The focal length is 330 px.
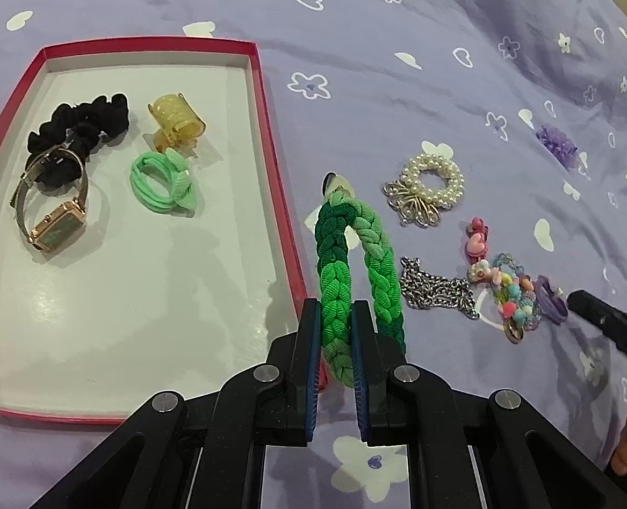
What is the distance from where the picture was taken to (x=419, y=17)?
1.254ft

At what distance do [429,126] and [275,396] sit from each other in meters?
0.307

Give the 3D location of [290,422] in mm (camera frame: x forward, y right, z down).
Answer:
(71, -6, 40)

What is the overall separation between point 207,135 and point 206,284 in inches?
4.57

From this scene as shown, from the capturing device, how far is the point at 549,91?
0.467m

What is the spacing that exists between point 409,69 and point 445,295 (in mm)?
270

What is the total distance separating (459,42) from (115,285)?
21.23 inches

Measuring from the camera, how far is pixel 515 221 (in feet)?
0.940

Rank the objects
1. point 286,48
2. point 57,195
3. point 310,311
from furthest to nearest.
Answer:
point 286,48, point 57,195, point 310,311

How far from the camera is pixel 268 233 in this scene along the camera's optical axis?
205 millimetres

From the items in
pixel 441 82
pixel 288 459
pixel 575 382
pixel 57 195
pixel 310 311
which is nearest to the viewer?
pixel 310 311

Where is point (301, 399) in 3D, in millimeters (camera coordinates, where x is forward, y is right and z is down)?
(76, -3, 36)

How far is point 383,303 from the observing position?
125mm

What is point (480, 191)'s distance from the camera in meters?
0.287

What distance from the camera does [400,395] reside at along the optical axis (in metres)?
0.077

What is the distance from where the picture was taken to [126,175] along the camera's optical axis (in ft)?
0.631

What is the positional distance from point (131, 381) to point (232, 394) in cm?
10.6

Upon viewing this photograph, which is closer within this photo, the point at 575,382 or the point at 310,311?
the point at 310,311

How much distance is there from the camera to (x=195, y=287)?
0.580ft

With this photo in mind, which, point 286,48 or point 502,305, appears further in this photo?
point 286,48

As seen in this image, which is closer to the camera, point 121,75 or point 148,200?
point 148,200

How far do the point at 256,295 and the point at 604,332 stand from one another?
10.69 inches

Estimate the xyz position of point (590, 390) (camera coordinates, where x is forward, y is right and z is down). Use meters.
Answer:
(0.203, 0.246, 0.132)
